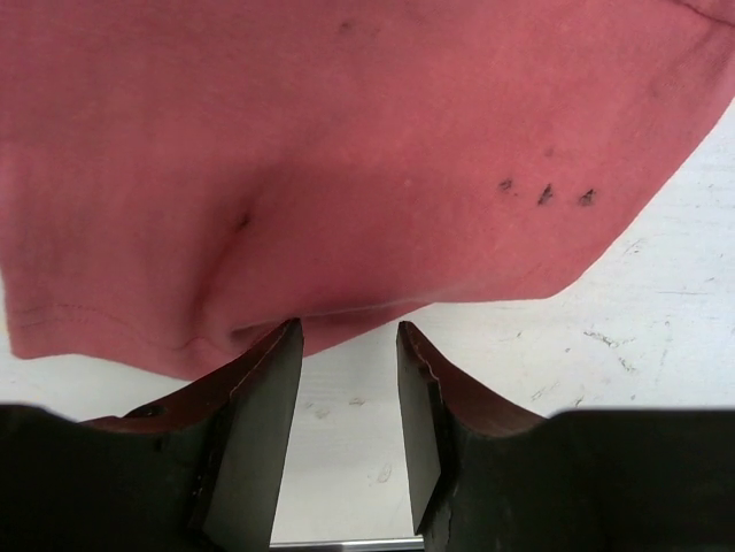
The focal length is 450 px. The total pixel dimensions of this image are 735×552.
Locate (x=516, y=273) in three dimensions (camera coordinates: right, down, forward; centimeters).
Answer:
(5.2, -0.3, 15.8)

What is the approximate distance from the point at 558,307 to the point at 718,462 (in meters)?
0.148

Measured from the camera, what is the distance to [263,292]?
0.486ft

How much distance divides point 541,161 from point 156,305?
132mm

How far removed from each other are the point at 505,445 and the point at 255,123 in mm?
110

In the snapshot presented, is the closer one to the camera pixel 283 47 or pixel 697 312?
pixel 283 47

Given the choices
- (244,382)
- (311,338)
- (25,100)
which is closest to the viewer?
(244,382)

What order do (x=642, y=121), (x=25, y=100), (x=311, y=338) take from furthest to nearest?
(x=311, y=338)
(x=642, y=121)
(x=25, y=100)

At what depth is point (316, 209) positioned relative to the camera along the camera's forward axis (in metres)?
0.139

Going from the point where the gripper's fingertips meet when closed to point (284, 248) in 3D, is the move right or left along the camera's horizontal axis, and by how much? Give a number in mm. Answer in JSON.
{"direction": "left", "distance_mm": 20}

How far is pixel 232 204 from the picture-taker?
0.136 m

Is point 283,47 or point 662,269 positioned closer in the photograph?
point 283,47

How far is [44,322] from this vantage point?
147 mm

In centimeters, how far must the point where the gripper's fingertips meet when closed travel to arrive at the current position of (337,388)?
4.3

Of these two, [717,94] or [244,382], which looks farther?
[717,94]

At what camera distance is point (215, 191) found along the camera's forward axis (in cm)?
13.3

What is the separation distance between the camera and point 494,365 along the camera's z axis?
185 mm

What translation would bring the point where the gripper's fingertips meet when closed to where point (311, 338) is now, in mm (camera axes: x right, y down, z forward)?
(-14, 4, 17)

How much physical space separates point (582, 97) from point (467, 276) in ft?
0.211

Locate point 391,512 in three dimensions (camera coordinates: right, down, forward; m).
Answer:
(0.012, 0.120, 0.235)

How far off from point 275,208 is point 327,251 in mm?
21

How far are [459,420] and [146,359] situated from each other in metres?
0.130

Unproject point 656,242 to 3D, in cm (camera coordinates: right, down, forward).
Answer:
(10.4, -1.5, 16.1)

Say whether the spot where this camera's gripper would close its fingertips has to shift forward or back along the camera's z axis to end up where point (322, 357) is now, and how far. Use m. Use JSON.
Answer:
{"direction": "forward", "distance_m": 0.024}

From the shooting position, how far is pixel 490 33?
11.9 centimetres

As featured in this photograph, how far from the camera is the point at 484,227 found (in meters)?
0.147

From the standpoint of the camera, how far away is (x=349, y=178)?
136 millimetres
